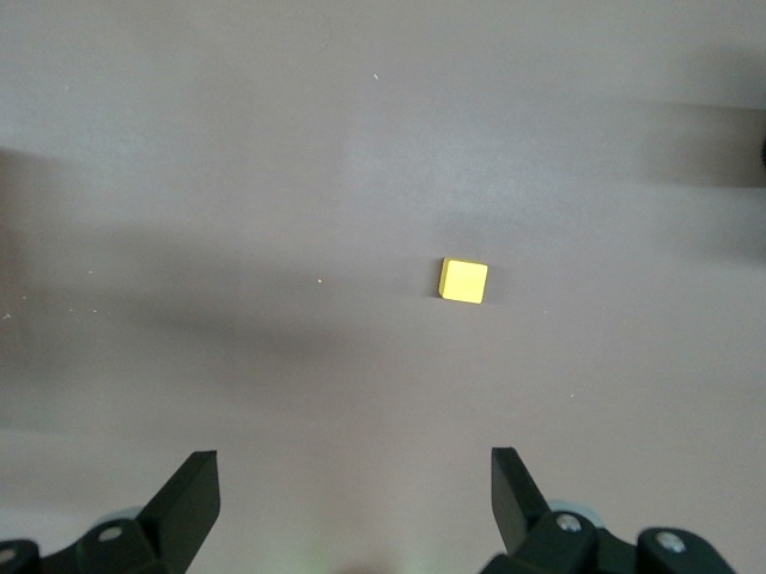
Prompt: Width across the block, please. (Unit: m) Tell me briefly.
Response: That'd be about 0.056 m.

Prompt: Tell me how far into the scene the block sits, measured from the camera. (Unit: m) Tell me briefly.
Response: I'd say 0.583 m.

